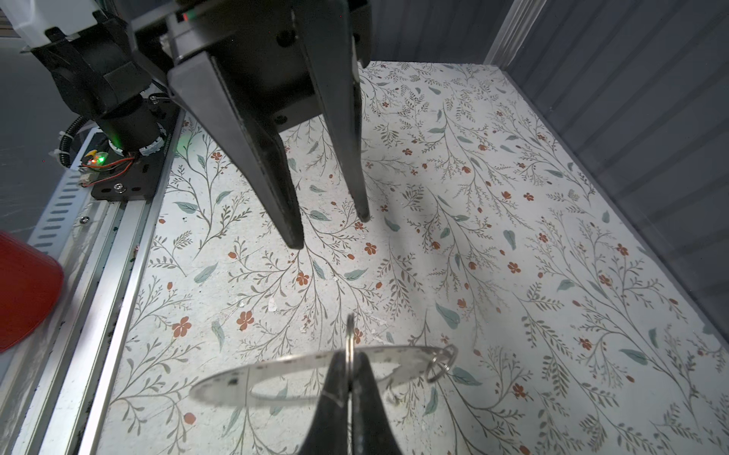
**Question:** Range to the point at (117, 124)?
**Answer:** The depth is 0.327 m.

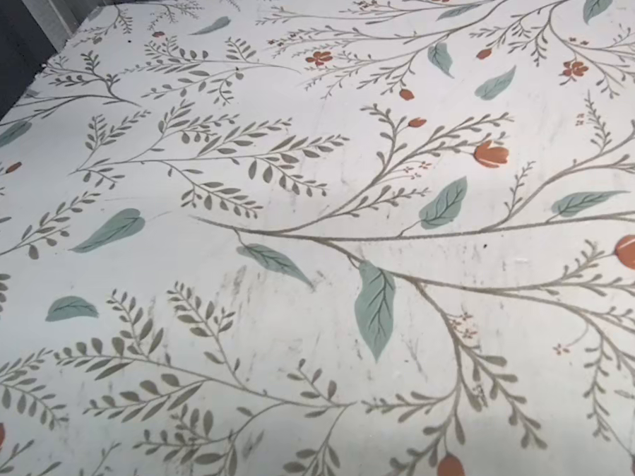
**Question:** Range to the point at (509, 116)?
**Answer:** The depth is 0.221 m.

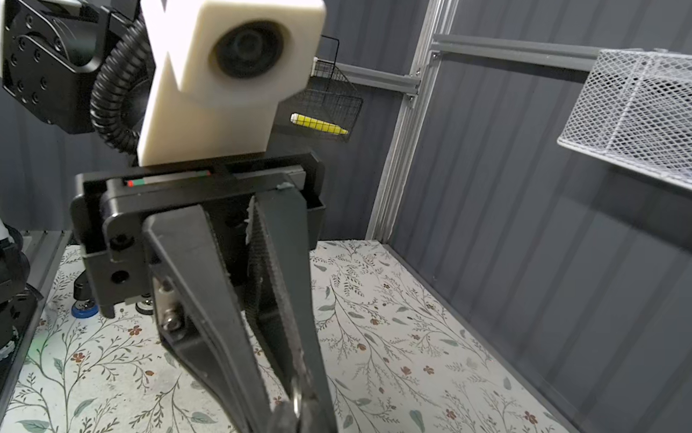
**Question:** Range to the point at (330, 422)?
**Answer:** The depth is 0.111 m.

